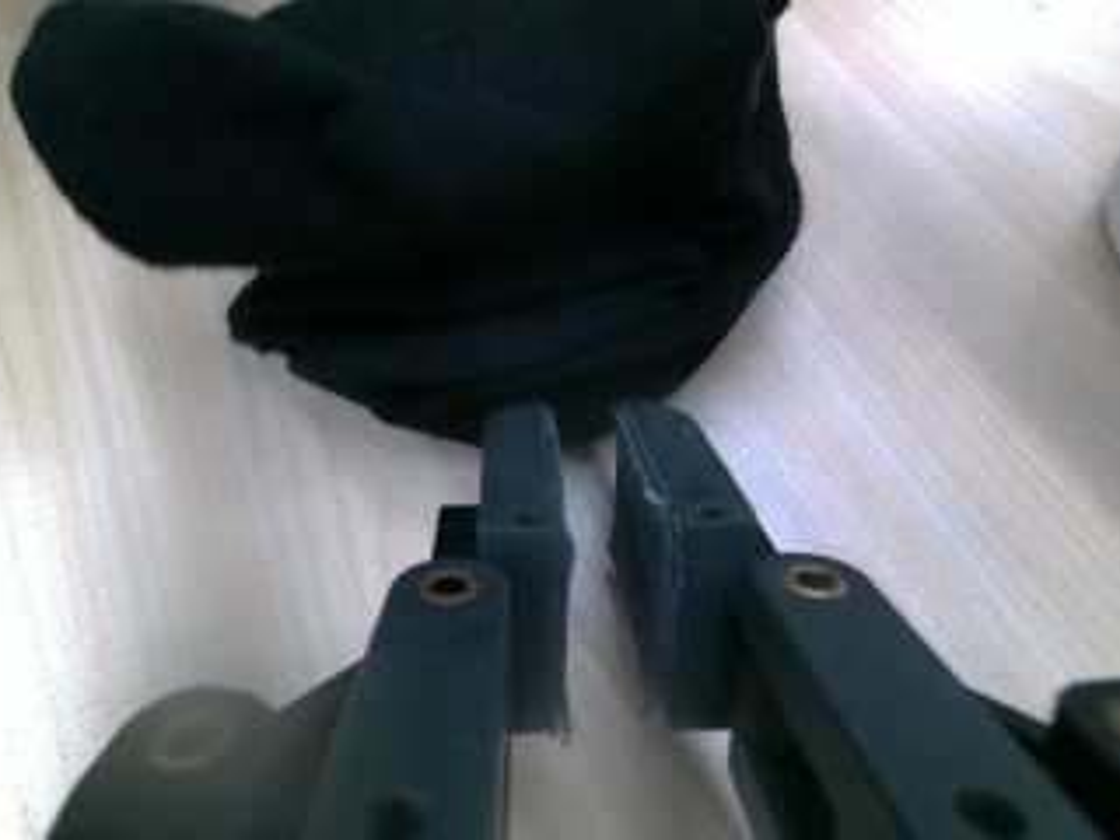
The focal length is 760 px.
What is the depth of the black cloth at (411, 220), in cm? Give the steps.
Actual span ≈ 9.0 cm
Edges: (89, 220), (796, 220)
Apparent span = 796 - 89 = 707 px
Depth = focal length · actual span / apparent span = 760 · 9.0 / 707 = 9.7 cm
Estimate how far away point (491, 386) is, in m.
0.100
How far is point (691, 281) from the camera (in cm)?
10.1
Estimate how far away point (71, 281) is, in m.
0.149
